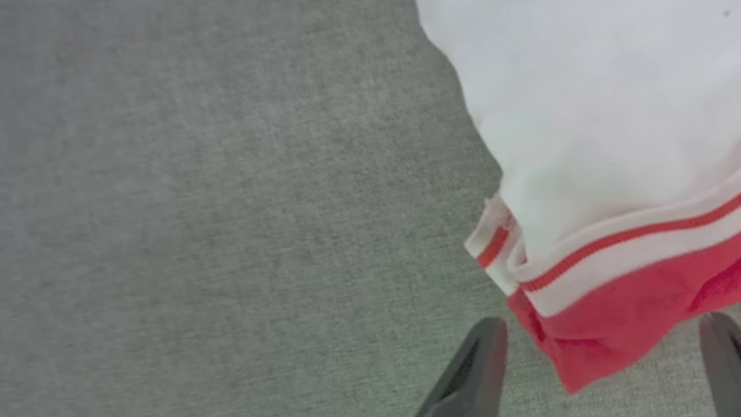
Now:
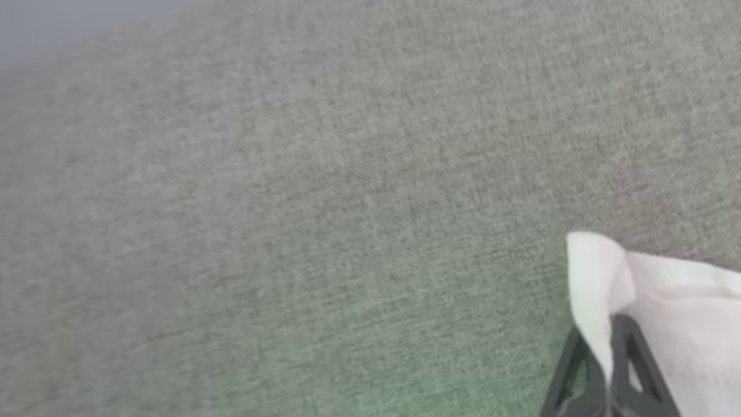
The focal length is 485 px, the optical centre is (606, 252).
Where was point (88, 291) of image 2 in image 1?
out of view
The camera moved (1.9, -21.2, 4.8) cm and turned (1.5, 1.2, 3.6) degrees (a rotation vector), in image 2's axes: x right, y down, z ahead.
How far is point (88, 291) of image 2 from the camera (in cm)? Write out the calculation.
Same point in image 1: out of view, so can't triangulate
Depth by eye ≈ 10.8 cm
